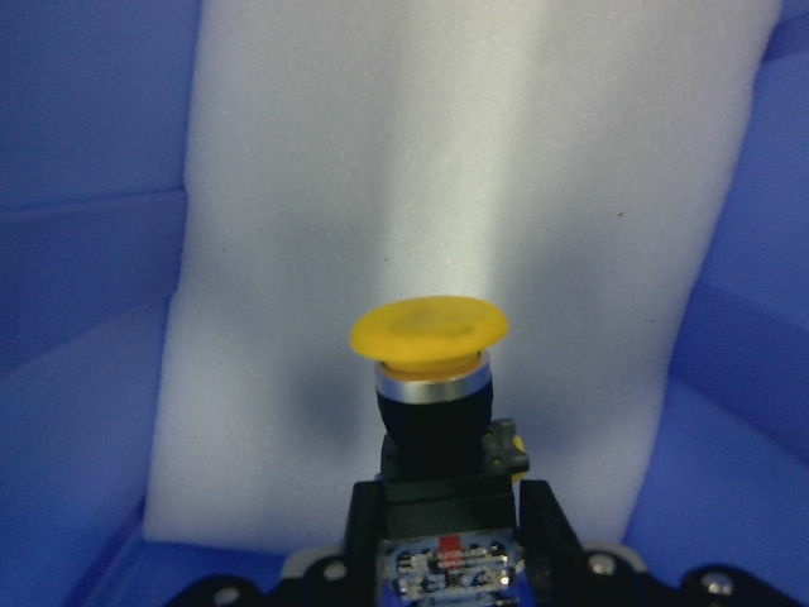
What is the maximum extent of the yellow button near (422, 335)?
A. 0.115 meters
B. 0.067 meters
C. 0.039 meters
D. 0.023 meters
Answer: C
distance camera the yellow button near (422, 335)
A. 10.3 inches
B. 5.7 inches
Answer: B
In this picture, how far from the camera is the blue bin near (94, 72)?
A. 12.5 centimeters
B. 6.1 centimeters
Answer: A
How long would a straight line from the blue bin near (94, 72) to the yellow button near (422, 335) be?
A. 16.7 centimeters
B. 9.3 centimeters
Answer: B
